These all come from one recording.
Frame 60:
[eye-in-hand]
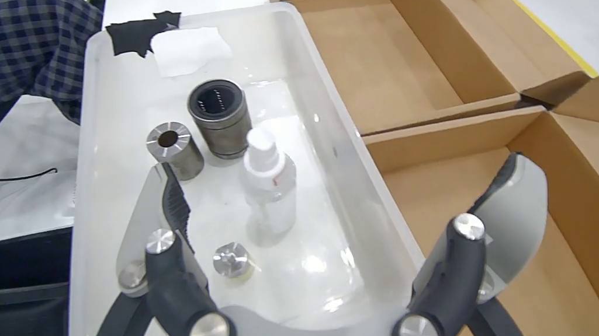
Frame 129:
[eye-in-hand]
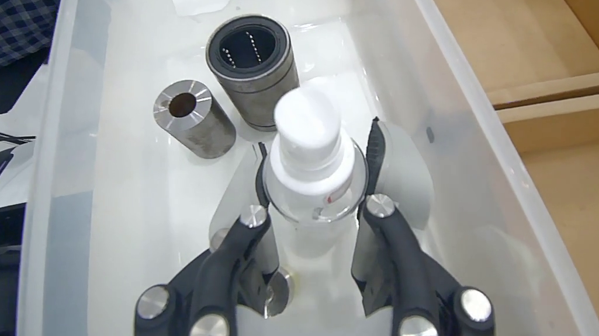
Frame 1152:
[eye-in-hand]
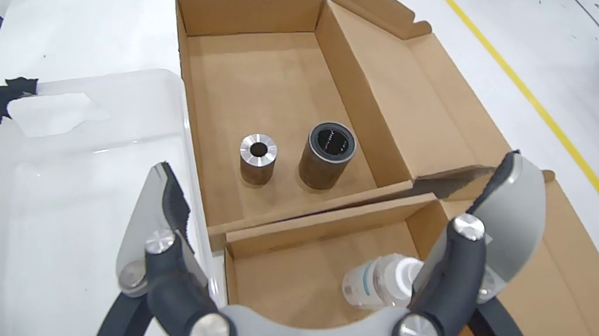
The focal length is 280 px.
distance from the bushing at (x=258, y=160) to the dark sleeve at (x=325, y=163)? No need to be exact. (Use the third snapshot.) ~7cm.
